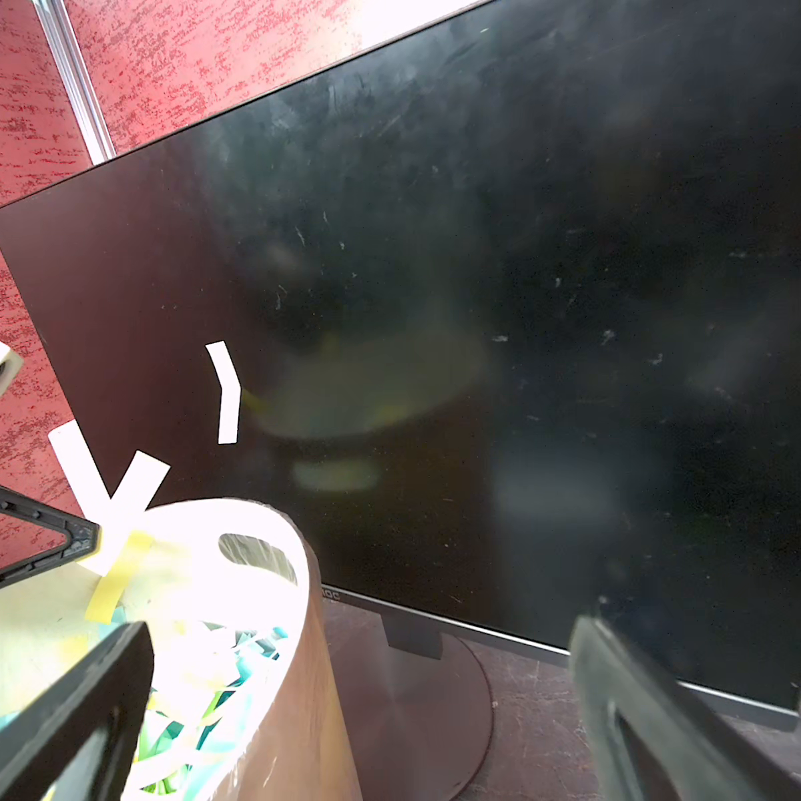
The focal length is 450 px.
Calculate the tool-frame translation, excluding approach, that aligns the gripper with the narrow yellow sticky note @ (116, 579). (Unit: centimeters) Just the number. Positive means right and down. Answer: (-19.5, 19.9)
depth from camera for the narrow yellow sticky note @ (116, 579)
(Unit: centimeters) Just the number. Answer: 36.2
